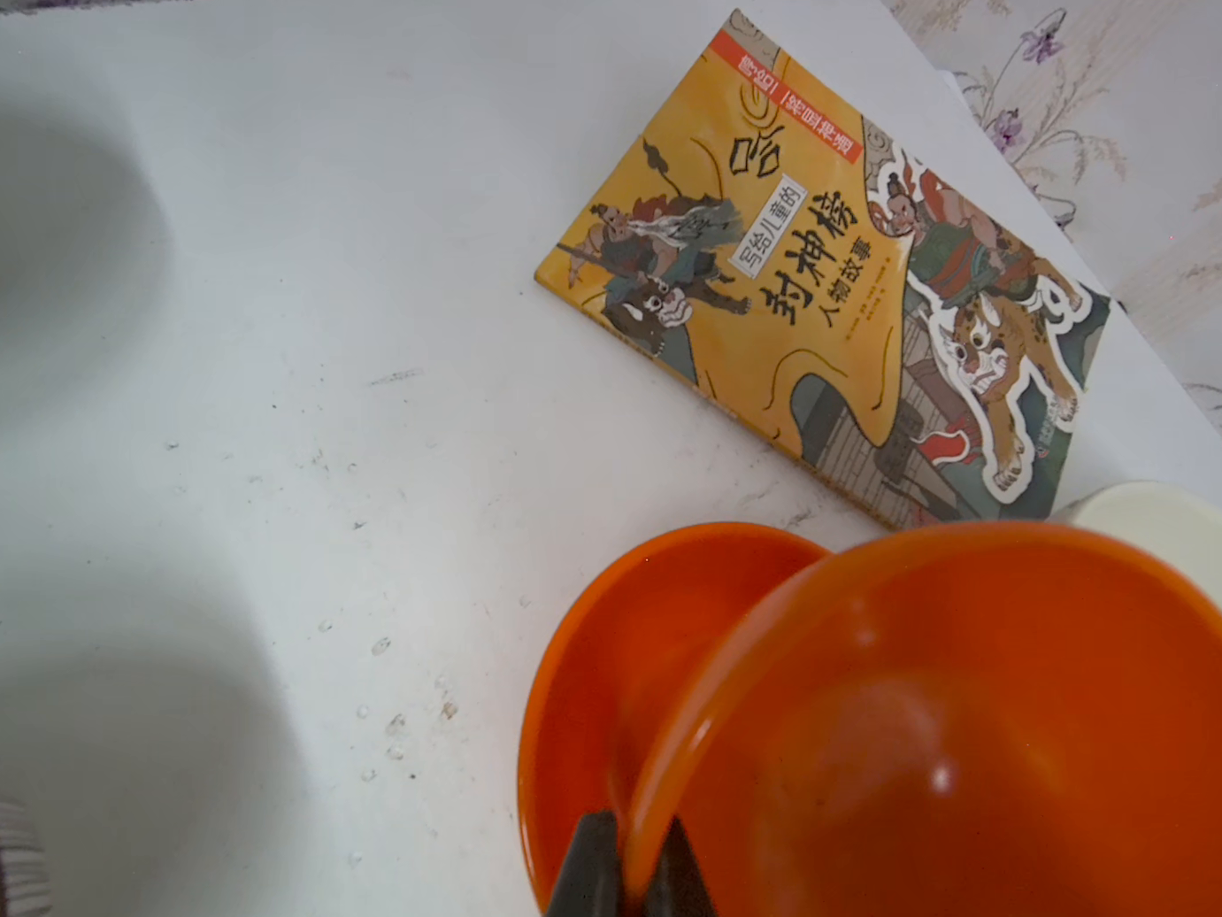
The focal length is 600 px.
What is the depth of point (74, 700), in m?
0.16
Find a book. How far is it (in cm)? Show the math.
Location: (786, 259)
Edges: (634, 143), (1060, 468)
Size in pixels = √((1060 - 634)² + (468 - 143)²) = 536 px
Real size ≈ 22.8 cm
Distance = focal length × real size / size in pixels = 600 × 22.8 / 536 = 25.5 cm
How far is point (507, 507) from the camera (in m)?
0.20
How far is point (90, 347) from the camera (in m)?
0.19
